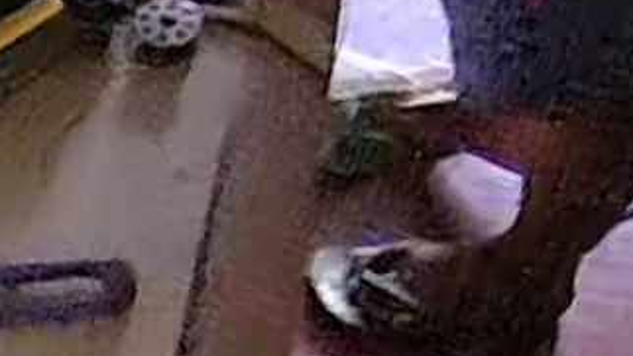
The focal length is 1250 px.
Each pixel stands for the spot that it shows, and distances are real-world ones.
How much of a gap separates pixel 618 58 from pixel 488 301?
0.235 meters

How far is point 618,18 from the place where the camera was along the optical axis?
36.62 inches

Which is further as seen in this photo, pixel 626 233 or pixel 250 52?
pixel 626 233

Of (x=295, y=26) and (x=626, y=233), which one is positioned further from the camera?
(x=626, y=233)

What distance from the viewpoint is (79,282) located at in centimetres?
40.1

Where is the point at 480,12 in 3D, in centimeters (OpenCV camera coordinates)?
(12.1, -12.1, 92.6)

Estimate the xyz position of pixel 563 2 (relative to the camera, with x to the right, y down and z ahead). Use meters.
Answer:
(0.177, -0.125, 0.904)

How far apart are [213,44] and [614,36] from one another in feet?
1.758

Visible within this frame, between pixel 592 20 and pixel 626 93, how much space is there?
134 mm

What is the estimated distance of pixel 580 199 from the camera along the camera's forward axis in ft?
3.721

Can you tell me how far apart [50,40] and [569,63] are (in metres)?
0.588

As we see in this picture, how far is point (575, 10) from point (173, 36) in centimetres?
49.8

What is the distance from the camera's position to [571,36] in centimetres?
93.6

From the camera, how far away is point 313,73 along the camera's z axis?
0.513 metres

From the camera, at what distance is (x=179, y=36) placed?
0.478 meters

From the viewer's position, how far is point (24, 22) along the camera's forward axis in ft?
1.500

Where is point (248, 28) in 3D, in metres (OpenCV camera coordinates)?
(-0.027, -0.059, 0.495)

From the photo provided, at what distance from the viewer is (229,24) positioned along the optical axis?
48.9 centimetres

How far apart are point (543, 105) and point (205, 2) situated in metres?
0.573

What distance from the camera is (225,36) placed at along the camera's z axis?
0.488 metres
